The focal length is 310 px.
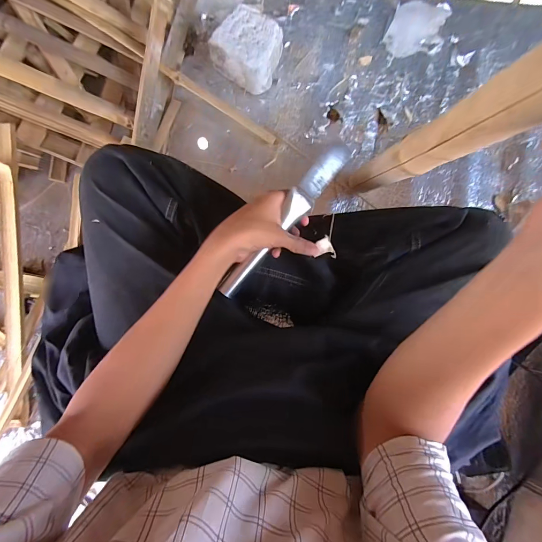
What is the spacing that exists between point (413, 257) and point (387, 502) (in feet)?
0.950

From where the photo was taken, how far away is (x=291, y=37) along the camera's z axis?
0.705m

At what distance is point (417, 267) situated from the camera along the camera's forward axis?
1.412 feet

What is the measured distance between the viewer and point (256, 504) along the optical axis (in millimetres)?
277

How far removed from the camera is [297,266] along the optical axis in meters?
0.476

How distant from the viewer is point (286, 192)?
43.5 cm

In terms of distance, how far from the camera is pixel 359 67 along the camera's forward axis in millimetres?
686

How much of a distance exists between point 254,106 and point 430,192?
1.327 feet

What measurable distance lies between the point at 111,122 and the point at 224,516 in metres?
0.682

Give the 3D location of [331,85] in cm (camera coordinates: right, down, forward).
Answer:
(13.0, -40.1, 67.9)

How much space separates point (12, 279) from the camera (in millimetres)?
544

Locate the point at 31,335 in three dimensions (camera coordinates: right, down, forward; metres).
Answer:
(-0.431, 0.116, 0.567)

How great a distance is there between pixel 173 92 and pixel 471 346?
28.14 inches

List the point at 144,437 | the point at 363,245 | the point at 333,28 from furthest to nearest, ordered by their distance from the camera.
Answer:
the point at 333,28 → the point at 363,245 → the point at 144,437

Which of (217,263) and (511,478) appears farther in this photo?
(511,478)

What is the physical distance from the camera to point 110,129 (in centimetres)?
62.6

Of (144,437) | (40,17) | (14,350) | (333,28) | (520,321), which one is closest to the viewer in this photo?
(520,321)

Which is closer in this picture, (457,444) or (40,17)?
(457,444)

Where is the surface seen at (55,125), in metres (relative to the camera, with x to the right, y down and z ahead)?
(-0.392, -0.265, 0.571)

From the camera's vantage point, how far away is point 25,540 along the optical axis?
0.218 m

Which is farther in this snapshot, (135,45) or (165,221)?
(135,45)

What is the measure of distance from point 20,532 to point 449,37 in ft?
3.256

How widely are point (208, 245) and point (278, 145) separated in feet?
1.206
